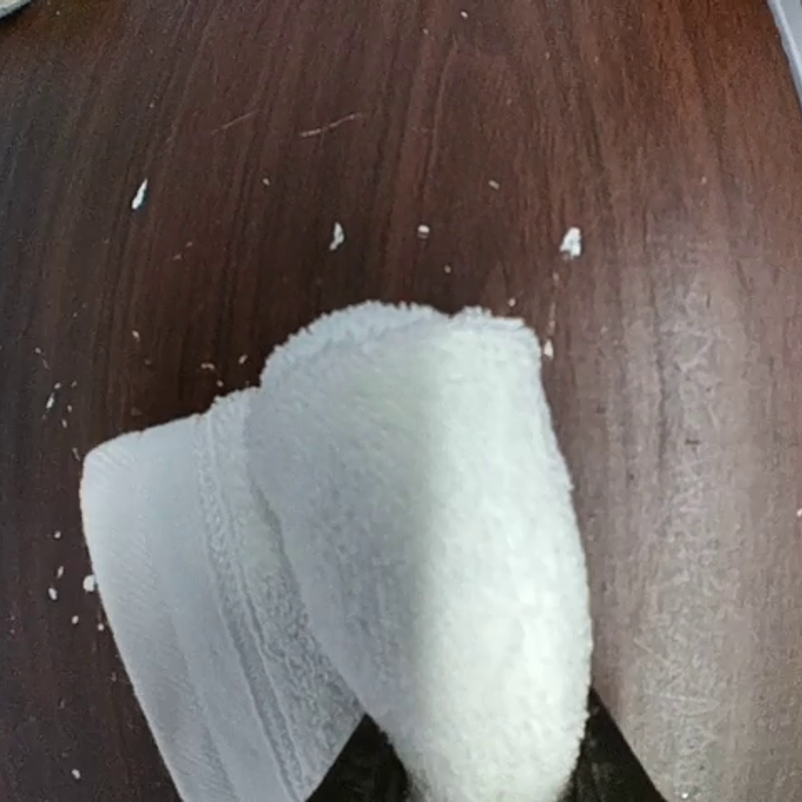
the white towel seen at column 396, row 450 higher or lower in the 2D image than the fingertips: higher
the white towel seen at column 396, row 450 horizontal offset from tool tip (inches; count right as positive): -0.4
